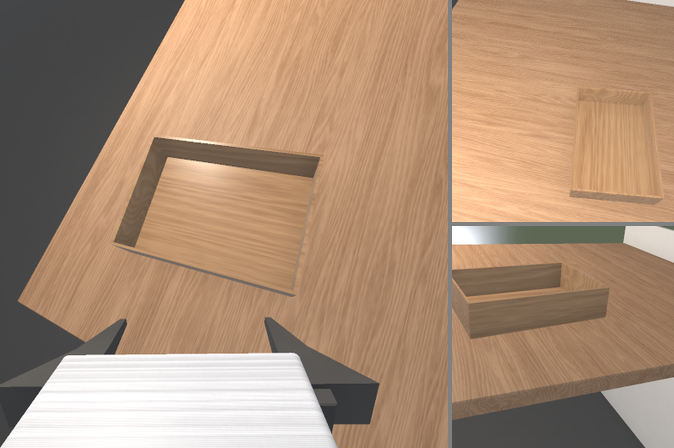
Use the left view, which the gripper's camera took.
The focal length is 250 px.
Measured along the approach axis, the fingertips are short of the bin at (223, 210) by 13.6 inches.
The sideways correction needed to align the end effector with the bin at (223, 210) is 1.2 inches right.
